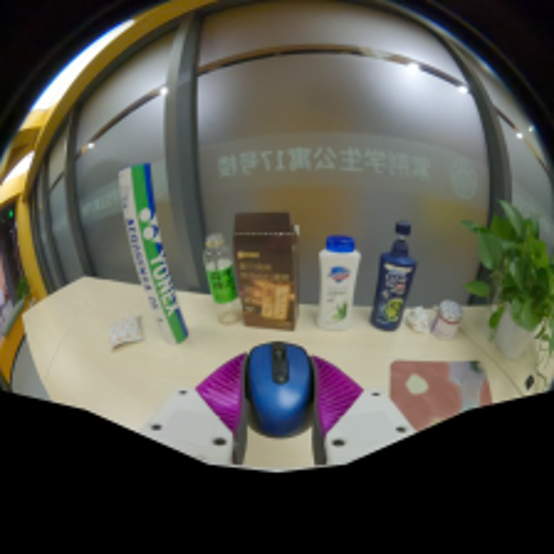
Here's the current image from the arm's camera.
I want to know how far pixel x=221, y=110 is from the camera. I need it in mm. It's about 464 millimetres away.
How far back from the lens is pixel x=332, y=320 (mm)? The camera is 447 millimetres from pixel x=332, y=320.
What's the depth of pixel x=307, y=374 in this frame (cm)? Looks like 11.5 centimetres.
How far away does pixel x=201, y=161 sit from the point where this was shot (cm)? It's roughly 55.5 centimetres from the lens.
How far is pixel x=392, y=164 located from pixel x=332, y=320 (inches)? The distance is about 16.5 inches.
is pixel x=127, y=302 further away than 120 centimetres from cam No
